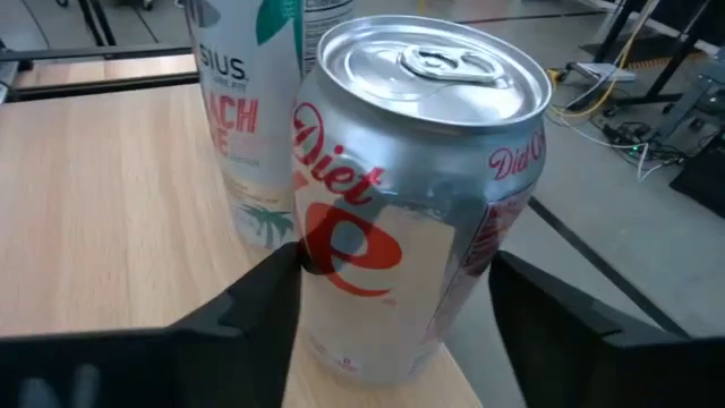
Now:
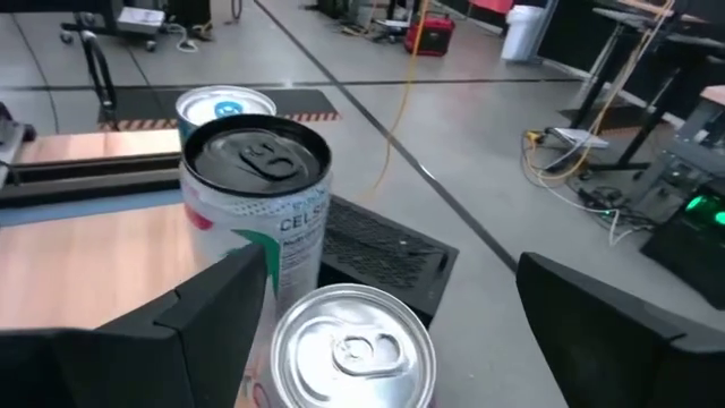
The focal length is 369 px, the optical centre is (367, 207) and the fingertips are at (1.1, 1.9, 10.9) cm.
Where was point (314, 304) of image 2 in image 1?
[368, 38]
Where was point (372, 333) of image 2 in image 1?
[455, 52]
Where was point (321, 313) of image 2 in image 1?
[379, 42]
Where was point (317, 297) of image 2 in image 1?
[371, 32]
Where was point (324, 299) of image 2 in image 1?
[381, 35]
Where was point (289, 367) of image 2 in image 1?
[345, 71]
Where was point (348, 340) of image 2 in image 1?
[421, 55]
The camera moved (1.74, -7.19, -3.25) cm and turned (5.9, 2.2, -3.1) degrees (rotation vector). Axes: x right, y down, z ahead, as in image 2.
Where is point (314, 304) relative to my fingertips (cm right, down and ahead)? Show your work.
In image 1: (368, 38)
Lens distortion: small
Corrected for the turn = (368, 38) rotated by (-5.9, -2.2, 3.1) degrees = (362, 82)
Disparity in y = 82 - 304 = -222 px
Pixels from centre = 82 - 207 = -125 px
Depth = (focal length * move down - pixels from centre * move ahead) / disparity = (369 * (-7.19) - (-125) * (-3.25)) / (-222) = (-2653.11 - 406.25) / (-222) = -3059.36 / (-222) = 13.8 cm
Right of the camera = (x - centre x) * depth / focal length = (314 - 367) * 13.8 / 369 = -2.0 cm
Down from the camera = (y - centre y) * depth / focal length = (304 - 207) * 13.8 / 369 = 3.6 cm
From the fingertips = (right, down, depth) - fingertips = (-2.0, 3.6, 13.8) - (1.1, 1.9, 10.9) = (-3.1, 1.7, 2.9) cm
Between the fingers? no
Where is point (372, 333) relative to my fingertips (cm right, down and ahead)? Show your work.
In image 1: (455, 52)
Lens distortion: small
Corrected for the turn = (455, 52) rotated by (-5.9, -2.2, 3.1) degrees = (444, 100)
Disparity in y = 100 - 333 = -233 px
Pixels from centre = 100 - 207 = -107 px
Depth = (focal length * move down - pixels from centre * move ahead) / disparity = (369 * (-7.19) - (-107) * (-3.25)) / (-233) = (-2653.11 - 347.75) / (-233) = -3000.86 / (-233) = 12.9 cm
Right of the camera = (x - centre x) * depth / focal length = (372 - 367) * 12.9 / 369 = 0.2 cm
Down from the camera = (y - centre y) * depth / focal length = (333 - 207) * 12.9 / 369 = 4.4 cm
From the fingertips = (right, down, depth) - fingertips = (0.2, 4.4, 12.9) - (1.1, 1.9, 10.9) = (-0.9, 2.5, 2.0) cm
Between the fingers? no
